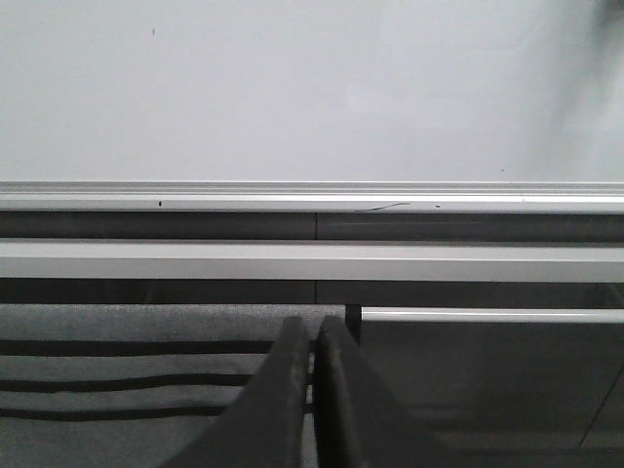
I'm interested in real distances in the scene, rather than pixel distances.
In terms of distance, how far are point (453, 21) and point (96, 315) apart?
0.965 feet

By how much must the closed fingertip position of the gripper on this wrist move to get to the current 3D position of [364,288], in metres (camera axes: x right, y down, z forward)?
(0.036, 0.018, 0.214)

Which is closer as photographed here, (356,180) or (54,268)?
(356,180)

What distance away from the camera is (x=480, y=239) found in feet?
1.015

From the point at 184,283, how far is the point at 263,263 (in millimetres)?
62

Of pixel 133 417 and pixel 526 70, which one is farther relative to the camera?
pixel 133 417

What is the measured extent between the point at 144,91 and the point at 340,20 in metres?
0.104

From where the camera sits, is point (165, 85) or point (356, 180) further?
point (356, 180)

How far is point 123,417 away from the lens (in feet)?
1.311

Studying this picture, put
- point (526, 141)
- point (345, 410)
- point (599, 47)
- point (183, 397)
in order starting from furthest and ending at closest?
point (183, 397) > point (526, 141) > point (599, 47) > point (345, 410)

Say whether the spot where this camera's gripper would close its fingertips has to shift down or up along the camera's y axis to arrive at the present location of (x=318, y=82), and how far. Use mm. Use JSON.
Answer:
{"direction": "up", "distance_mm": 100}

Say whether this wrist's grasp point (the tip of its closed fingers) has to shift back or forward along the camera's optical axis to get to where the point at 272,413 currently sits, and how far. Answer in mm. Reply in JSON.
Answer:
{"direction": "back", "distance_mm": 44}

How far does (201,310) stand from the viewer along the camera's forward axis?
338 mm

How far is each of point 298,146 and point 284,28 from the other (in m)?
0.062

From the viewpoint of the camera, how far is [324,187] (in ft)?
0.910

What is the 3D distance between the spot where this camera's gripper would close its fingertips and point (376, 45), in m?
0.166

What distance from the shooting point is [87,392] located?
0.380 meters

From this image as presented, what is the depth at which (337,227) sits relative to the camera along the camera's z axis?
0.304m

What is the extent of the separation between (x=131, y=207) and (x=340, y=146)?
0.129m

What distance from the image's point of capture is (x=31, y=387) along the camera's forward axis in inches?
14.86

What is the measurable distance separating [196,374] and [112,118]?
20.9 centimetres

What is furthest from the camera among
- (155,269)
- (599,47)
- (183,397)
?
(183,397)

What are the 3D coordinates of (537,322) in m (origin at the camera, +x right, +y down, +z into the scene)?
(0.159, 0.076, 0.343)

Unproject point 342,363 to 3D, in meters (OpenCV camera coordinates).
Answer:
(0.006, 0.027, 0.089)

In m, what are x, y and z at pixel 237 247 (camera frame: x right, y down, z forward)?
(-0.049, 0.021, 0.310)

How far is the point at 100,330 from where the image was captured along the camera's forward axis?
0.347m

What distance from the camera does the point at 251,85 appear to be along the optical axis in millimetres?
244
